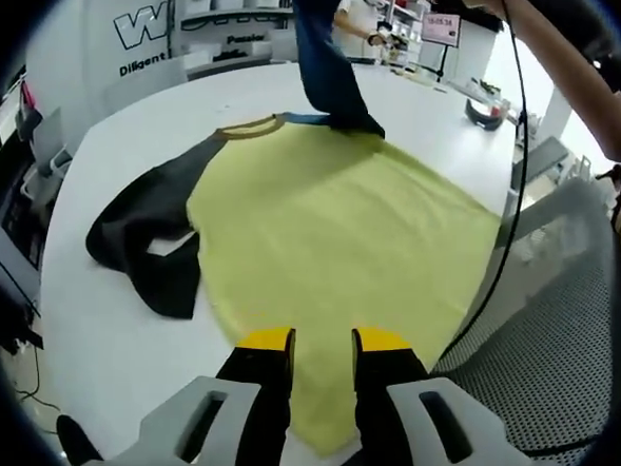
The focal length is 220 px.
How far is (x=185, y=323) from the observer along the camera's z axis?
151 mm

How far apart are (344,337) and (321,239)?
0.094 metres

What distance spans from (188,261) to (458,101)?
1.361m

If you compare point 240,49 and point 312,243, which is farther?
point 240,49

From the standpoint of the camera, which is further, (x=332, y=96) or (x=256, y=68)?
(x=256, y=68)

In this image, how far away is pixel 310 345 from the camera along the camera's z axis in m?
0.150

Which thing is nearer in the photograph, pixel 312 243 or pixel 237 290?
pixel 237 290

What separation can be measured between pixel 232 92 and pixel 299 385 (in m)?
0.699

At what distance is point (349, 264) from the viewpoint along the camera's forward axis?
19.7 centimetres

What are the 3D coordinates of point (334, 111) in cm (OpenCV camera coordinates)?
(3.8, -20.2, 33.0)

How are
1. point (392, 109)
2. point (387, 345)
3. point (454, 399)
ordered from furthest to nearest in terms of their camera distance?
point (392, 109) > point (387, 345) > point (454, 399)

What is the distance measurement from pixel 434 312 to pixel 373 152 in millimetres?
253

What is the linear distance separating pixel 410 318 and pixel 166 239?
0.812 feet

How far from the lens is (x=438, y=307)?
173 millimetres

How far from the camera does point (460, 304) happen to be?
175 millimetres

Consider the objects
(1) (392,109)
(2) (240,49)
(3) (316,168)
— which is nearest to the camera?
(3) (316,168)

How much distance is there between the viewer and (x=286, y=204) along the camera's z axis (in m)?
0.240

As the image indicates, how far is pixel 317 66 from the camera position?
249 millimetres

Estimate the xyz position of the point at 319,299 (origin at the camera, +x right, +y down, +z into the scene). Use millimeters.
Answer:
(7, 54, 174)

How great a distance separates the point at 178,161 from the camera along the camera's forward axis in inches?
11.19

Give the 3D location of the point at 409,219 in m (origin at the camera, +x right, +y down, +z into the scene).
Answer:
(0.113, -0.015, 0.238)

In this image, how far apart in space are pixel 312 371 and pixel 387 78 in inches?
48.27

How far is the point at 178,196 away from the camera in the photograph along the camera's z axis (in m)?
0.234
